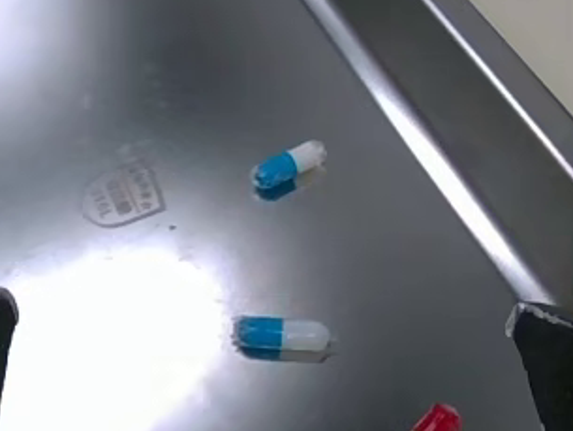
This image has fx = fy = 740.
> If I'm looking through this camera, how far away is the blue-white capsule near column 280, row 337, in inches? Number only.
7.4
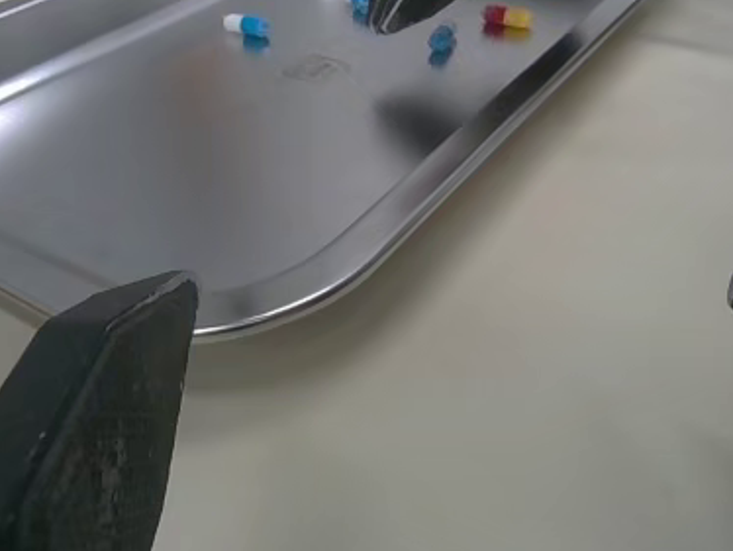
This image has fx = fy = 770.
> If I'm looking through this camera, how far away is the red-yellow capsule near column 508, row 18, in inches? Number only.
11.9
